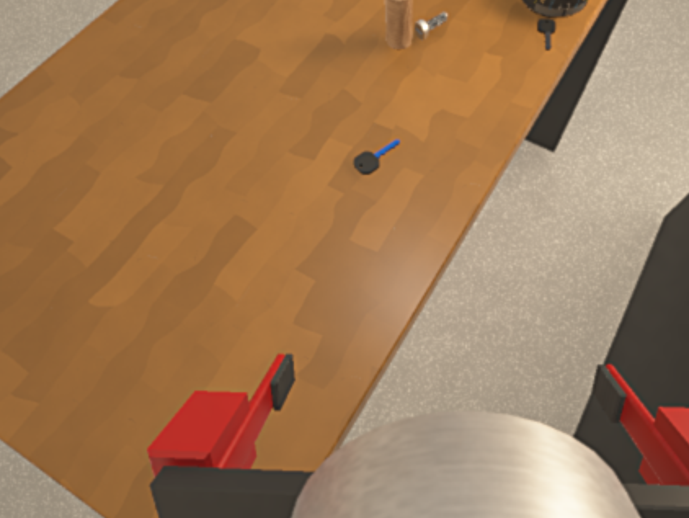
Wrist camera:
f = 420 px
[request] Tell me: the bolt at pixel (431, 23) or pixel (653, 51), which is nearer the camera?
[reply] bolt at pixel (431, 23)
[request] 2000 mm: is pixel (487, 249) farther than that from the camera? Answer yes or no.
[reply] no
[request] Judging by depth only, is pixel (686, 30) nearer to the viewer than the key at pixel (371, 159)? Answer yes or no.
[reply] no
[request] Is it the cylinder at pixel (399, 13) or pixel (611, 48) that's closer to the camera?
[reply] cylinder at pixel (399, 13)
[request] Please determine how far apart pixel (611, 48) and pixel (177, 345) are. Give it in mm. Roughly is fine. Leave out the unit.
[reply] 1584
[request] how far the cylinder at pixel (399, 13) from the key at pixel (371, 159)
Give it in mm. Roughly is fine. Leave out the unit.
[reply] 165
[request] Depth estimate for pixel (123, 252), please. Give it in mm. Roughly is fine. Leave out the unit.
[reply] 437
